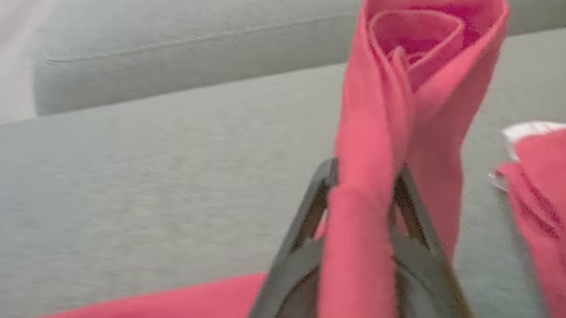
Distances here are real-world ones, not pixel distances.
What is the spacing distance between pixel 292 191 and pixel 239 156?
0.044 m

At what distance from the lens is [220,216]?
0.244m

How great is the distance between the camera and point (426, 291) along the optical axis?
0.070m

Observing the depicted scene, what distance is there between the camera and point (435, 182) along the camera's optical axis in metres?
0.127

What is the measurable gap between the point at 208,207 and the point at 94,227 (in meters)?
0.055

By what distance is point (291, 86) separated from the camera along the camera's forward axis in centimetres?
32.9

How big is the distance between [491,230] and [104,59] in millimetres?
395

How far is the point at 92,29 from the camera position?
504 millimetres

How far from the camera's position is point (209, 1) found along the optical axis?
0.483m

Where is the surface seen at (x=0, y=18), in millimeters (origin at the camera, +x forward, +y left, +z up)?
(1452, 744, 376)

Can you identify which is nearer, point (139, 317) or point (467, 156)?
point (139, 317)

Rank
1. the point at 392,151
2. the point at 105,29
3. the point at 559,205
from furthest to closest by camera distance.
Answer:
the point at 105,29, the point at 559,205, the point at 392,151

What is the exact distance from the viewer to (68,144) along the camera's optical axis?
1.077 feet

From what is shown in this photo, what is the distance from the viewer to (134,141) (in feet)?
1.023

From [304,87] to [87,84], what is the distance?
0.256 metres

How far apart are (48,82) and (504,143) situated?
0.425 meters

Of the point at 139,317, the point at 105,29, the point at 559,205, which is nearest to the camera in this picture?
the point at 559,205

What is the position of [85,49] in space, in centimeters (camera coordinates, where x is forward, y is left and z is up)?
(49.5, 17.9, 10.1)

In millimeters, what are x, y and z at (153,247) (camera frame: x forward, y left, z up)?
(239, 56, -39)

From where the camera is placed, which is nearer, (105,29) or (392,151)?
(392,151)

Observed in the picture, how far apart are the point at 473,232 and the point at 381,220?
0.141 m

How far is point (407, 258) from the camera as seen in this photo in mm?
76

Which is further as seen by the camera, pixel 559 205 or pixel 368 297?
pixel 559 205
